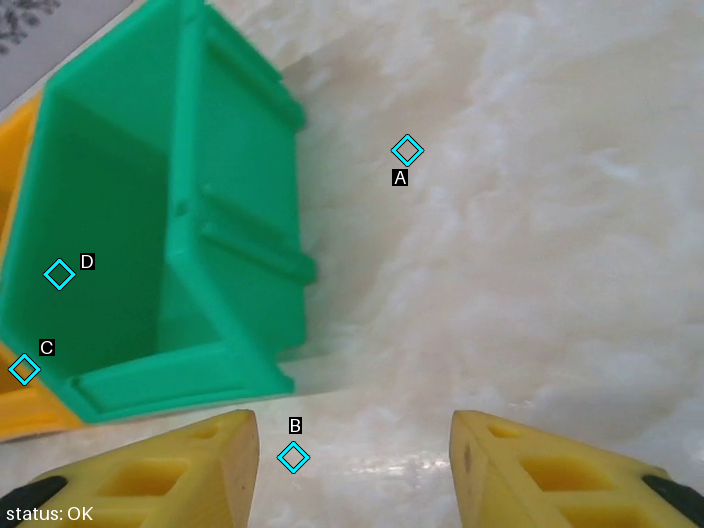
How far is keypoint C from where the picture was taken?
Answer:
19.3 cm
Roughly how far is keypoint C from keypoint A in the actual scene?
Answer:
20.0 cm
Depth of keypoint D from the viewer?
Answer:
20.5 cm
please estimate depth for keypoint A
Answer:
19.8 cm
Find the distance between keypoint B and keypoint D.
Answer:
14.0 cm
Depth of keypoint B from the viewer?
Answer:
18.3 cm
